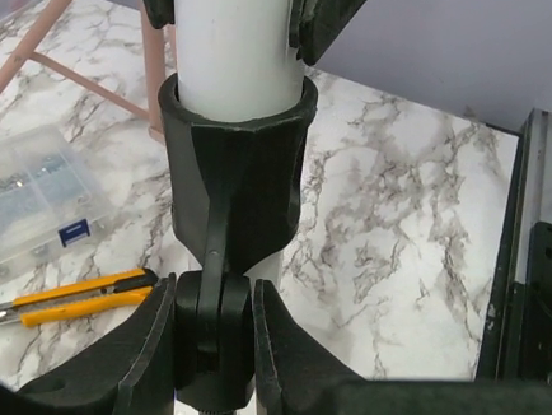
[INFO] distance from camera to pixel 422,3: 641 mm
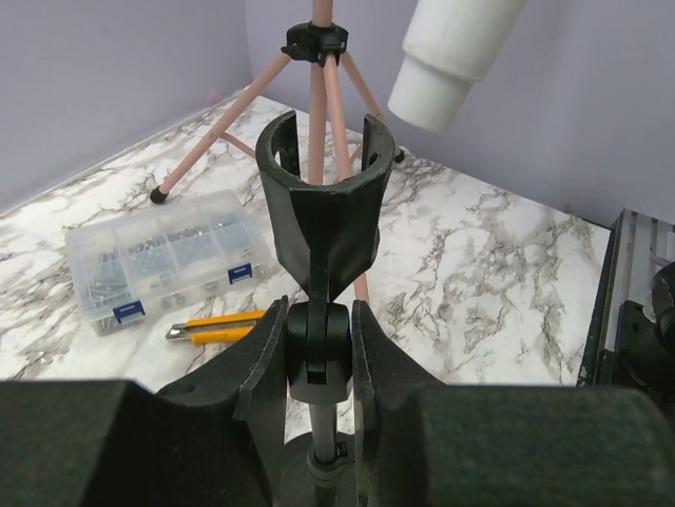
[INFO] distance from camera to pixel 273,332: 112 mm
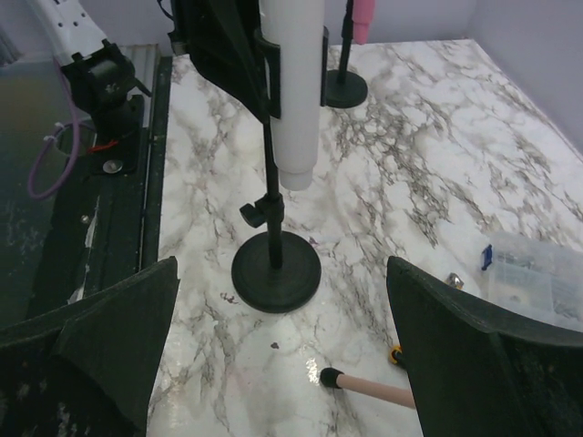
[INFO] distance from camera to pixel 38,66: 726 mm
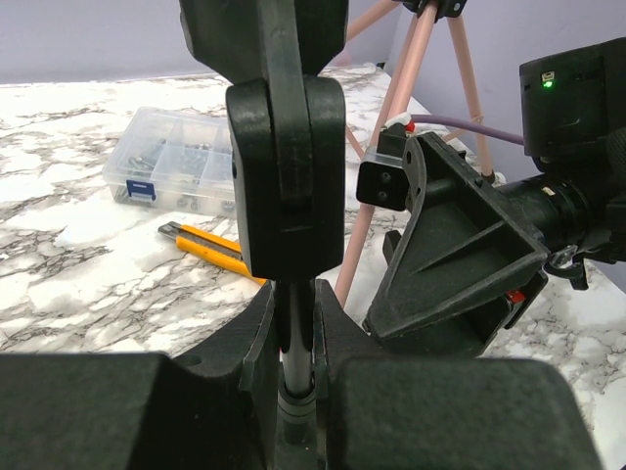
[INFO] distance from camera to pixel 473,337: 220 mm
